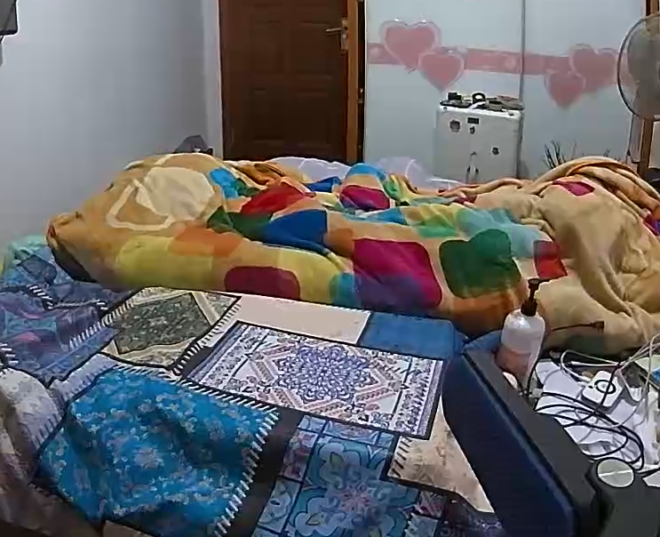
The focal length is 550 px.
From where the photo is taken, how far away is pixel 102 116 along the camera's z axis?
86.68 inches

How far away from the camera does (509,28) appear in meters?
2.349

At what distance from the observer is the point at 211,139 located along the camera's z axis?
341.5 centimetres

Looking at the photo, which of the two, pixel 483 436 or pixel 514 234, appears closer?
pixel 483 436

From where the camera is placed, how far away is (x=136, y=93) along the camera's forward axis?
2.448 m

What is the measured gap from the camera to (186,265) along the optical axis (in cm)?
100.5

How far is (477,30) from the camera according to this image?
93.40 inches

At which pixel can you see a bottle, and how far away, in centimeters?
(525, 332), 84.9 centimeters

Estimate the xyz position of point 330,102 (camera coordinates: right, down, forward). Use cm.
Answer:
(1.8, -97.8, 317.1)

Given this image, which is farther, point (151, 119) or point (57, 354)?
point (151, 119)

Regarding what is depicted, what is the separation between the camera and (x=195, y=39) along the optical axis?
3037 mm

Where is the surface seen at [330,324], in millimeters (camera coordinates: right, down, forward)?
(1, 88, 876)

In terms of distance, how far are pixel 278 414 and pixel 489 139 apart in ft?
6.001

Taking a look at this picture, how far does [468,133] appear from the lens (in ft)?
7.254

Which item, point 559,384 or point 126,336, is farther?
point 559,384

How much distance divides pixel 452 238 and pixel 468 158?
1333 mm

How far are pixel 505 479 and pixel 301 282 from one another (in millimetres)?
887

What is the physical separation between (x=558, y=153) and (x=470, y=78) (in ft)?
1.875
